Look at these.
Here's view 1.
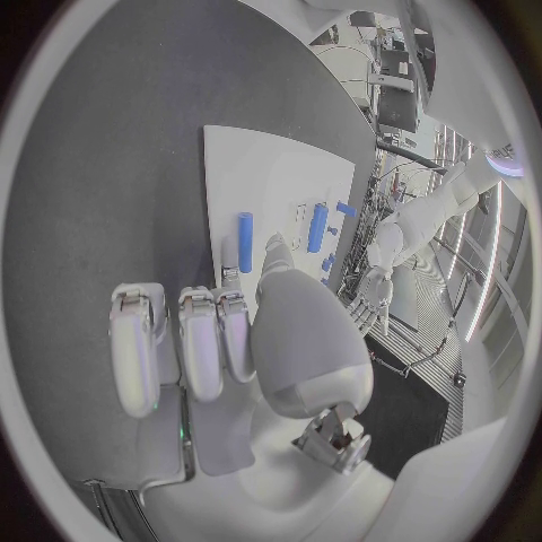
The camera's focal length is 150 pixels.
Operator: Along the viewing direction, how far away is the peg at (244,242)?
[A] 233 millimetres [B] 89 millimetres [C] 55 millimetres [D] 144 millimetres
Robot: [D] 144 millimetres
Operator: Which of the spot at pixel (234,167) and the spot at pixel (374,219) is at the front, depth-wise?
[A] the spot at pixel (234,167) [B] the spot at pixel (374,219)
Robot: [A] the spot at pixel (234,167)
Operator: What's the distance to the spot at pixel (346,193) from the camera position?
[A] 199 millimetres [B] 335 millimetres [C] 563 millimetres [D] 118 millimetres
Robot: [B] 335 millimetres
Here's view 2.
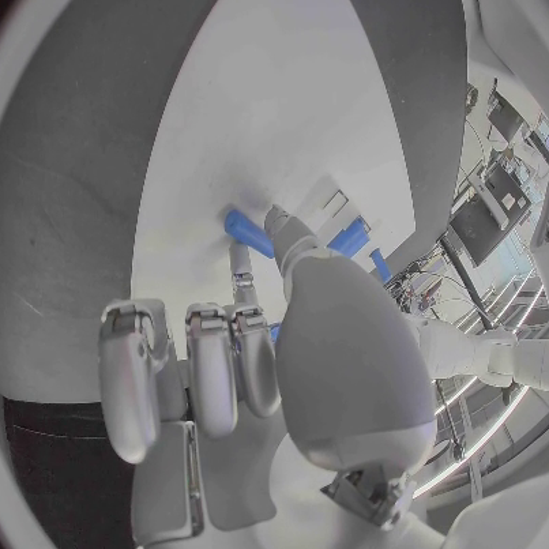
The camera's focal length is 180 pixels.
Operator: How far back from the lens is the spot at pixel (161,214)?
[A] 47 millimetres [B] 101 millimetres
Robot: [B] 101 millimetres
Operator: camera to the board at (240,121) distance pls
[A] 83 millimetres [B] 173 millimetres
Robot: [A] 83 millimetres
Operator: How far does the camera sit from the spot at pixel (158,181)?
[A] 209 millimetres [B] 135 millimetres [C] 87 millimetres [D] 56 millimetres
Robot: [C] 87 millimetres
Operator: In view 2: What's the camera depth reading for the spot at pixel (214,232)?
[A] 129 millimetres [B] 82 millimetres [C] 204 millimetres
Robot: [A] 129 millimetres
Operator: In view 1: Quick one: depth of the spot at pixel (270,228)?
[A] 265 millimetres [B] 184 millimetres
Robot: [B] 184 millimetres
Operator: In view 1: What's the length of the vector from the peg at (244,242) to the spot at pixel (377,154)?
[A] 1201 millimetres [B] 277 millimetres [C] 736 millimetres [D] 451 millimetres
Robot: [C] 736 millimetres
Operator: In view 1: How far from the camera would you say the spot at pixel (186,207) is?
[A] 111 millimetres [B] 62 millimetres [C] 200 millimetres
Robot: [A] 111 millimetres
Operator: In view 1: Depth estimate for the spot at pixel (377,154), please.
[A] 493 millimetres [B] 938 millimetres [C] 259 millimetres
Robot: [A] 493 millimetres
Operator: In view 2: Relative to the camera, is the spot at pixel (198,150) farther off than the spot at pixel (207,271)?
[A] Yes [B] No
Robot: [B] No
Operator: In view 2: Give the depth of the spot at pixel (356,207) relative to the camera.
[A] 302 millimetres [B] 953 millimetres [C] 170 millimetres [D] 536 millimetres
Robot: [C] 170 millimetres
